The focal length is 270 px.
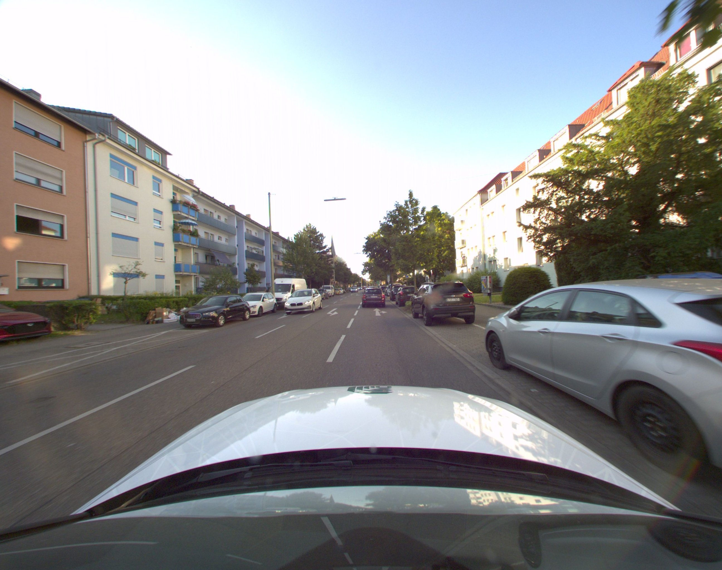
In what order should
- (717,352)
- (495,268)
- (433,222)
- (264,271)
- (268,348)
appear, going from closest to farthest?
(717,352)
(268,348)
(433,222)
(495,268)
(264,271)

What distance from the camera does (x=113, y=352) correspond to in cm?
723

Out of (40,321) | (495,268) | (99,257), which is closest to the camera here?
(40,321)

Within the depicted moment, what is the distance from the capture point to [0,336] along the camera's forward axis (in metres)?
8.18

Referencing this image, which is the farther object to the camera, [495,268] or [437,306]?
[495,268]

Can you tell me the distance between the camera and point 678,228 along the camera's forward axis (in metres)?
7.58

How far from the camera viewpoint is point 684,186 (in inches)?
295

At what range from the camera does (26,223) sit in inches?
698

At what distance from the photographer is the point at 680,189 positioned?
24.9 ft

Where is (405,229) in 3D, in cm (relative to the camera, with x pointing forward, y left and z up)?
(1596, -234, 312)

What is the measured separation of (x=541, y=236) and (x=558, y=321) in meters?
11.5

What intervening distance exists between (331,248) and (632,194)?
56.2 meters

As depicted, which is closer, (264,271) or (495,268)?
(495,268)

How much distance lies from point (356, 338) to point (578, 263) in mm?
8168

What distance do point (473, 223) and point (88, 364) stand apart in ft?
122

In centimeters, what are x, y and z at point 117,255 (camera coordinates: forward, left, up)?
(1989, 1832, 202)

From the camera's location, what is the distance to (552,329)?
326cm

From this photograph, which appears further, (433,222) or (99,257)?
(99,257)

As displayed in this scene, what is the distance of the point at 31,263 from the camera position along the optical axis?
49.1 ft

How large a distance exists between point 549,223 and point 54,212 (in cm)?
2652

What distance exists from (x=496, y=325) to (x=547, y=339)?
1320mm

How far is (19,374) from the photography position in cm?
540

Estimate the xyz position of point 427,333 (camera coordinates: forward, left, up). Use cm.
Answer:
(845, -193, -154)
